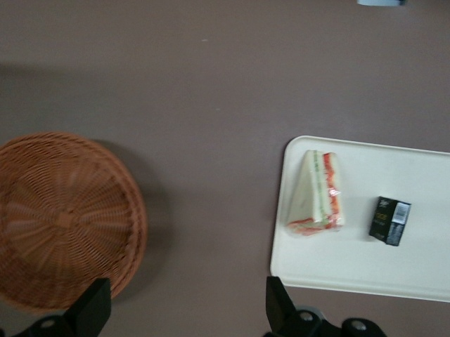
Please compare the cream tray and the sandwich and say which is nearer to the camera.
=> The sandwich.
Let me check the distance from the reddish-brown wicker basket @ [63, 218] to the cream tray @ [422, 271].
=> 63.3 cm.
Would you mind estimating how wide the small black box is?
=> 5.3 cm.
